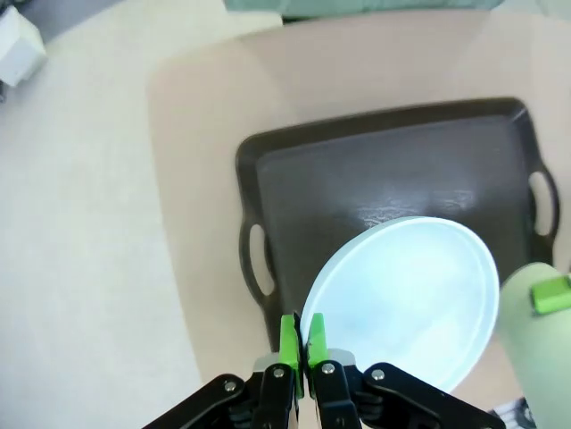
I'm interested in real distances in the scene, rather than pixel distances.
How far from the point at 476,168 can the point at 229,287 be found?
0.346 metres

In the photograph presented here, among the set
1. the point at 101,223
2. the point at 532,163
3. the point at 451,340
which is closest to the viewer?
the point at 451,340

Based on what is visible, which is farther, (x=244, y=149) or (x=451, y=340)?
(x=244, y=149)

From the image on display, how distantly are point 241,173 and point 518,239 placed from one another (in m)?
0.368

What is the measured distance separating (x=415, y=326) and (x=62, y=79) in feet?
6.423

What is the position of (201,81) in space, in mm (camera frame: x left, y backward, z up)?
(111, -393, 182)

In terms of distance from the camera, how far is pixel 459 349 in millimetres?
164

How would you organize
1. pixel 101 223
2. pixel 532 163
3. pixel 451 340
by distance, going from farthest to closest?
pixel 101 223 → pixel 532 163 → pixel 451 340

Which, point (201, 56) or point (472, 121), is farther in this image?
point (201, 56)

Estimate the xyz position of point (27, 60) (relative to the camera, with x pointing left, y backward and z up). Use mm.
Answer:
(1485, -1266, 916)

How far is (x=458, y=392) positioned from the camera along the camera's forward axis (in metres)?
0.368

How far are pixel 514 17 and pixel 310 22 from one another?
1.084 ft

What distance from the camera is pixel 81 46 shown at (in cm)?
134.7

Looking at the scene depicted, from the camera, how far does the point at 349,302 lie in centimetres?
16.1

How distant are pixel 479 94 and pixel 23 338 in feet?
3.044

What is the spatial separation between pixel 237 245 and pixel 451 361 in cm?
28.4

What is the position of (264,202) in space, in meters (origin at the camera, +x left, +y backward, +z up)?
(0.025, -0.385, 0.020)

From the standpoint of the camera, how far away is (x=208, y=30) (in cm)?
127.1

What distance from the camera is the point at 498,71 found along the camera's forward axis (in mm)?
349

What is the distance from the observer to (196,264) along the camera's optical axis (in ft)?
1.318

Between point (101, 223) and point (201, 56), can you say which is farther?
point (101, 223)

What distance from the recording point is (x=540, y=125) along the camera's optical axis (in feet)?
1.132

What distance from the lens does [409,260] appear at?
157mm
